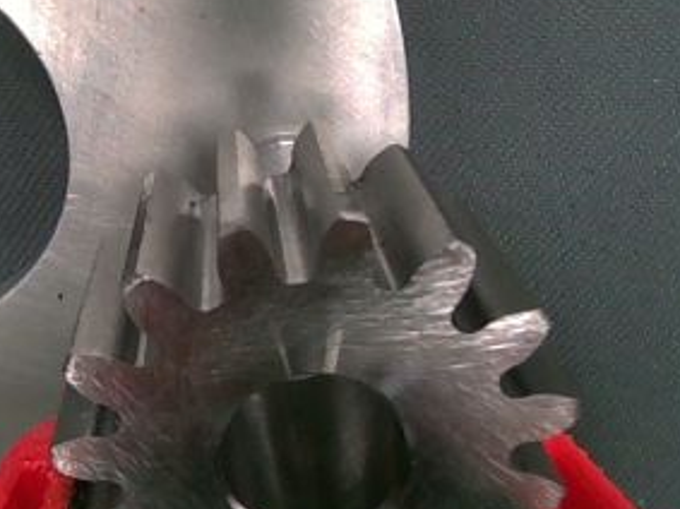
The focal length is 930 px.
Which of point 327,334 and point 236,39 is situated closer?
point 327,334

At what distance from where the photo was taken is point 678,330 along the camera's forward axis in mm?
144

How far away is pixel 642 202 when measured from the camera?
0.444ft

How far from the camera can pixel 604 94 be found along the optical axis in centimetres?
12.9

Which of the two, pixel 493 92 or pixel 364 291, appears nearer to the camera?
pixel 364 291

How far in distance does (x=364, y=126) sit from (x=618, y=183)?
38 mm

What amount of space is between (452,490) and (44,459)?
3.4 cm

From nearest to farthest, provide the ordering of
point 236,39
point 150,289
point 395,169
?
point 150,289
point 395,169
point 236,39

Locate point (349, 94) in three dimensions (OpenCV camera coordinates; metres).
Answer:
(0.001, -0.020, 0.119)

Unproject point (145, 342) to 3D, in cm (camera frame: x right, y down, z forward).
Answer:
(-1.5, 0.7, 7.1)

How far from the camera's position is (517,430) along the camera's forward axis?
74mm

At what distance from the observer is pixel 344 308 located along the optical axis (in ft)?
0.229

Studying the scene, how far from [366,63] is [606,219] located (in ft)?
0.139

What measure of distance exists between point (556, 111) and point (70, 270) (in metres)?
0.069

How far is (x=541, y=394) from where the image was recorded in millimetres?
74

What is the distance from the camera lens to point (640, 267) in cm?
13.9

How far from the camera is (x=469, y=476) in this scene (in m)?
0.075

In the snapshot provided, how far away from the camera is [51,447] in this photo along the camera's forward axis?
0.073 metres

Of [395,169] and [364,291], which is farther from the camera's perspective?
[395,169]

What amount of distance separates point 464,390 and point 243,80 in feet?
0.188

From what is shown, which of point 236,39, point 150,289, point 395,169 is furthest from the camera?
point 236,39

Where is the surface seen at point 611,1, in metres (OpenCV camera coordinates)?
(0.035, -0.033, 0.124)

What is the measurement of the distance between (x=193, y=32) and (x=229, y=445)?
5.8cm
